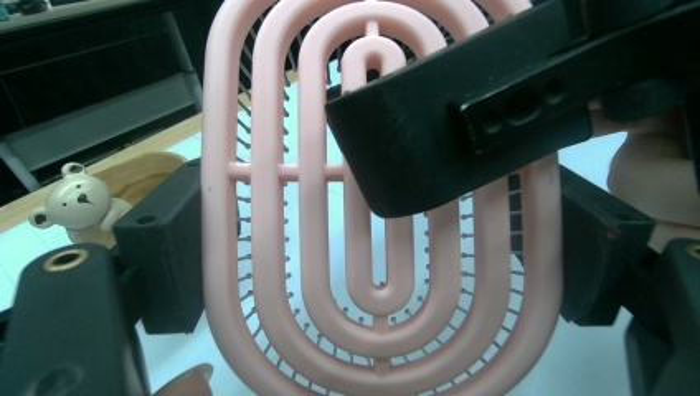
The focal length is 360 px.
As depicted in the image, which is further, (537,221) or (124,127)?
(124,127)

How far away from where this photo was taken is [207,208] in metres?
0.079

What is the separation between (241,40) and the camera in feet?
0.269

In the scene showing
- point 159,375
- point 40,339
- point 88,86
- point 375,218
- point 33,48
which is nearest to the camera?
point 40,339

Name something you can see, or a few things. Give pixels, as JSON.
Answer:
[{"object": "hairbrush", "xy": [281, 215]}]

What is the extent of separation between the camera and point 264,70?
77 mm

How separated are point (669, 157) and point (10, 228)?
1.535 ft

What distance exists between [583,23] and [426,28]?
0.031 metres

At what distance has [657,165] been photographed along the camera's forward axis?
0.107 metres

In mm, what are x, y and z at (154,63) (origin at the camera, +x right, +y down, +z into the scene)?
(-880, -606, 1596)

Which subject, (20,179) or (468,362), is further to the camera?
(20,179)

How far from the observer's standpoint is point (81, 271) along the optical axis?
0.204ft

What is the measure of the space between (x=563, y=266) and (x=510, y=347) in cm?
2.1

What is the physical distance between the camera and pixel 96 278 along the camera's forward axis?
0.199 ft

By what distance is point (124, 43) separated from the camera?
1.496 m

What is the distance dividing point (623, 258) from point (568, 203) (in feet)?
0.045

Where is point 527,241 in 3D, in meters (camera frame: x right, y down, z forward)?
(0.037, 0.009, 0.075)

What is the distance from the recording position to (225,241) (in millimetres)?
79
